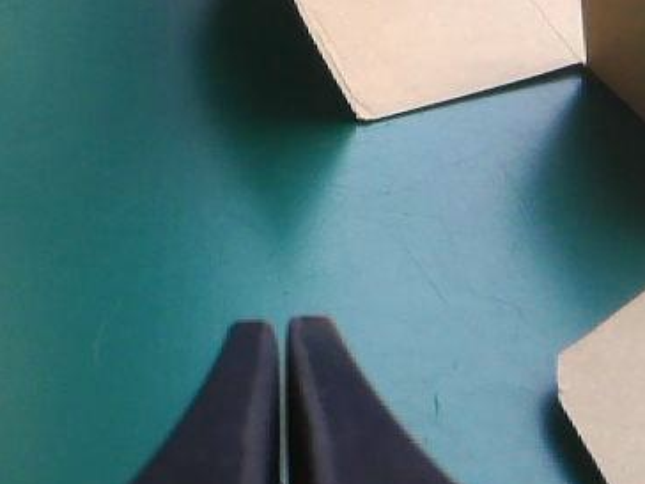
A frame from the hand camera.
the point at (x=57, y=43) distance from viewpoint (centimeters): 40.8
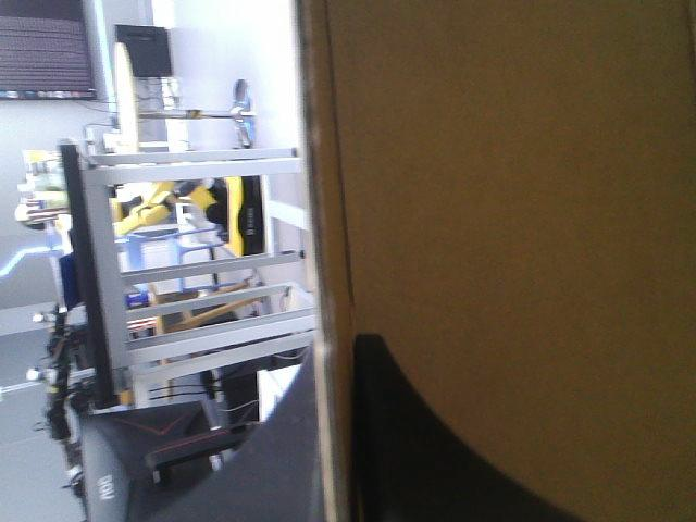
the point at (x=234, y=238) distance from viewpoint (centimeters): 330.8
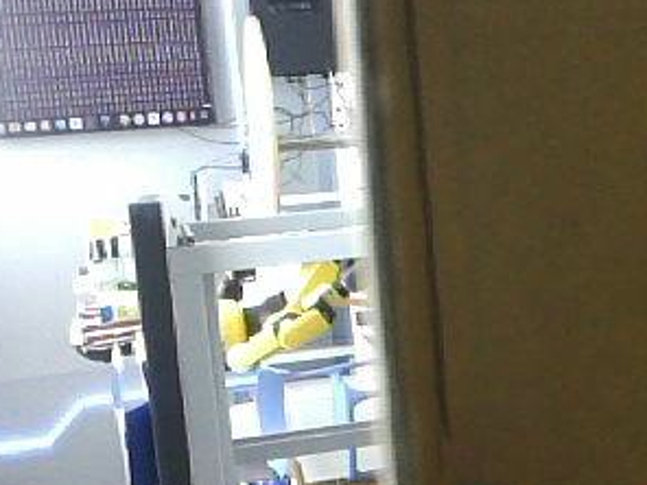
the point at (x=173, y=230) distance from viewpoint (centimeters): 183.4
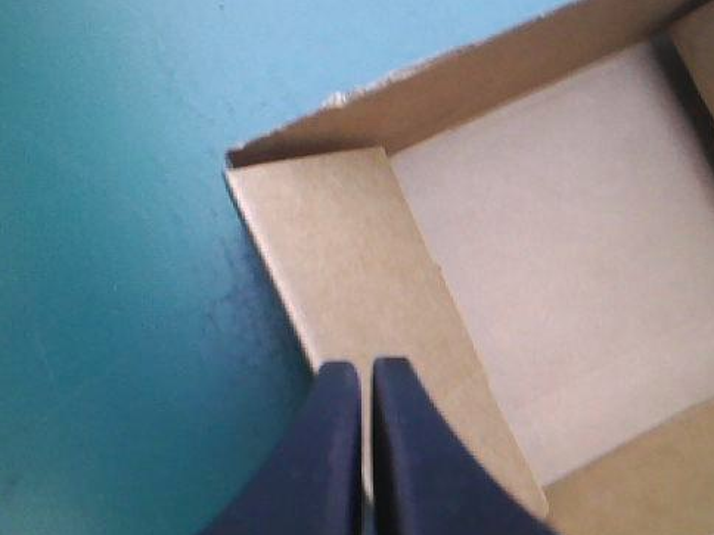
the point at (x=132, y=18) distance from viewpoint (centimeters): 37.1
